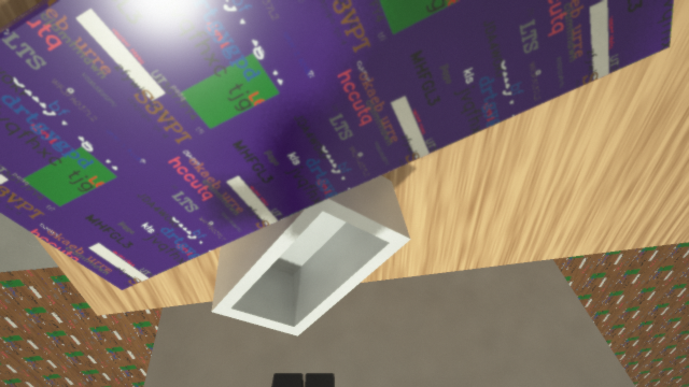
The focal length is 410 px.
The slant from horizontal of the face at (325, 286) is 90°.
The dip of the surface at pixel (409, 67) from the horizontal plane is 0°.
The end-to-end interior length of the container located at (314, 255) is 7cm.
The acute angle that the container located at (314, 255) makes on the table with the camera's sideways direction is 52°.
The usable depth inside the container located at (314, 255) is 3cm.
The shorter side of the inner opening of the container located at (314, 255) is 3cm.
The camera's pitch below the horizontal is 48°.
